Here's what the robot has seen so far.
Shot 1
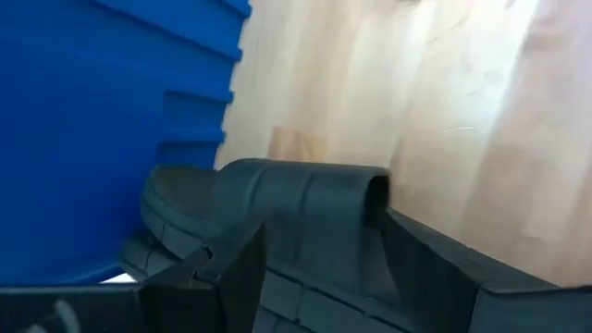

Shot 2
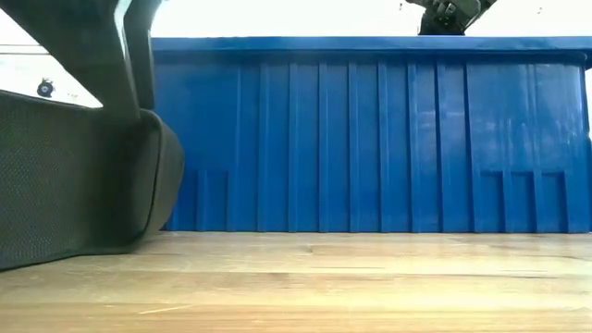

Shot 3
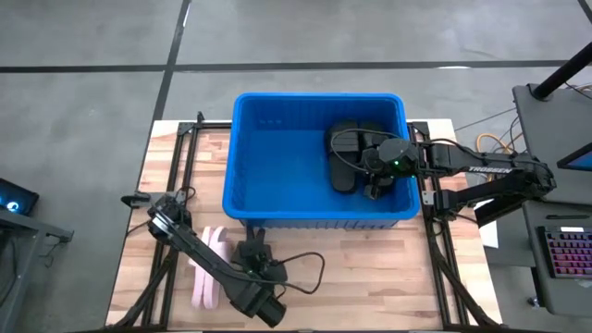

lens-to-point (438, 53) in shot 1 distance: 169 mm
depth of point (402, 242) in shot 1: 87 mm
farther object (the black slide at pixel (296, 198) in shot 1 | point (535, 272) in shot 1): point (535, 272) in shot 1
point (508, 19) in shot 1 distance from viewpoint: 153 mm
